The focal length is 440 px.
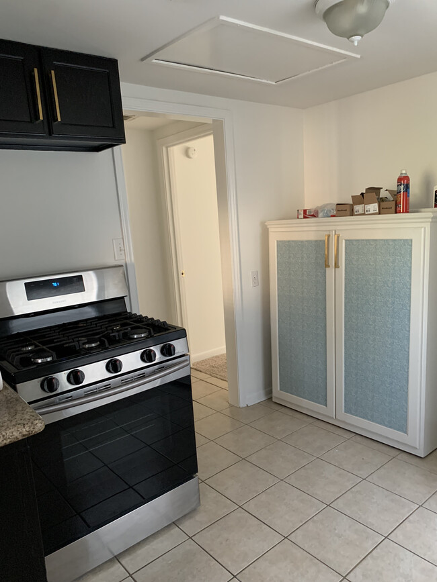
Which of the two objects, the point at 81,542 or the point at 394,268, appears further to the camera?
the point at 394,268

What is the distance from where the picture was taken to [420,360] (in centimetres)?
247

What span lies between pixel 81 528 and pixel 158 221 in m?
2.91

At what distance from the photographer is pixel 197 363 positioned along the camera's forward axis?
14.5 ft

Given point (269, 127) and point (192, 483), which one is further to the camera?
point (269, 127)

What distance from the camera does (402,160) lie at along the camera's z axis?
288 cm

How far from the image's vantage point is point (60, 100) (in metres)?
1.95

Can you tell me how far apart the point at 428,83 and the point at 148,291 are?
2.77m

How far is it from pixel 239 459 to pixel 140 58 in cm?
224

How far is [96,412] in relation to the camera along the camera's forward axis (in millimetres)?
1796

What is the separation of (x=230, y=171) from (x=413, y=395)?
1.82m

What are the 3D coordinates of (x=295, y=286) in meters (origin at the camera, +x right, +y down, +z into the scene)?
(0.53, -0.03, 3.06)

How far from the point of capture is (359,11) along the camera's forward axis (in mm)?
1577

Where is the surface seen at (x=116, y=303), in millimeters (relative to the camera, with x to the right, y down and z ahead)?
(-575, 68, 2510)

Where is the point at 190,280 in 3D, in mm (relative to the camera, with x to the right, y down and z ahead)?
(-272, -98, 4328)

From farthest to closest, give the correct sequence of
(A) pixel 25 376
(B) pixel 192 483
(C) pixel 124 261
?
1. (C) pixel 124 261
2. (B) pixel 192 483
3. (A) pixel 25 376

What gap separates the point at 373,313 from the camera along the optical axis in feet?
8.64

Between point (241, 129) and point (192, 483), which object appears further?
point (241, 129)

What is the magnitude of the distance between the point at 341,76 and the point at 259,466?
91.5 inches

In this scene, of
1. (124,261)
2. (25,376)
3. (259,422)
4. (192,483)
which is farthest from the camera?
(259,422)

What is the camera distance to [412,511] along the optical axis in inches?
83.5

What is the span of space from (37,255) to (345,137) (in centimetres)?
225

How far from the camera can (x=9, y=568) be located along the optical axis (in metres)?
1.25
